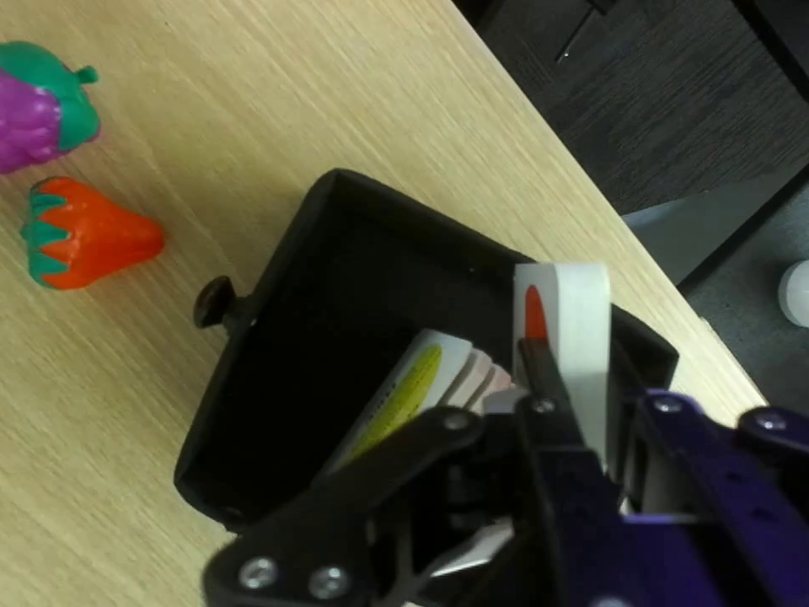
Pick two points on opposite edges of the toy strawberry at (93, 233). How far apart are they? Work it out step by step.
Actual span ≈ 4.0 cm
Edge pixels: (81, 288), (102, 193)
Apparent span = √((102 − 81)² + (288 − 193)²) = 97 px
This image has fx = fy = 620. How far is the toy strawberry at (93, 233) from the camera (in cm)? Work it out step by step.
Distance = focal length × actual span / apparent span = 620 × 4.0 / 97 = 25.6 cm
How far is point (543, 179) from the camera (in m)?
0.319
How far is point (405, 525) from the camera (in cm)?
10.4
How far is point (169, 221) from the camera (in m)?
0.285
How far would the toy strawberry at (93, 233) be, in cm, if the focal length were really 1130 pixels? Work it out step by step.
Distance = focal length × actual span / apparent span = 1130 × 4.0 / 97 = 46.6 cm
